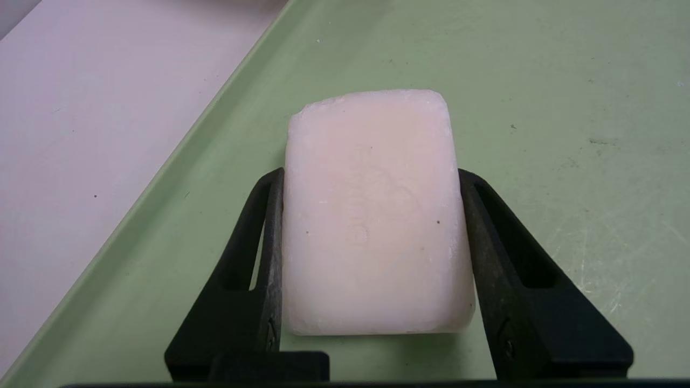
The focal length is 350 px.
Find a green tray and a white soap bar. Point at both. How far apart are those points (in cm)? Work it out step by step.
Green tray: pixel (559, 74), depth ≈ 15.4 cm
White soap bar: pixel (379, 281), depth ≈ 10.0 cm
Difference in the image plane ≈ 11.6 cm
Depth difference = 15.4 − 10.0 = 5.4 cm
Straight-line distance = √(difference in the image plane² + depth difference²) = √(11.6² + 5.4²) = 12.8 cm
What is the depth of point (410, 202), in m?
0.106
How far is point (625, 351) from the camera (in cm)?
6.1
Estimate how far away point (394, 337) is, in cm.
12.5
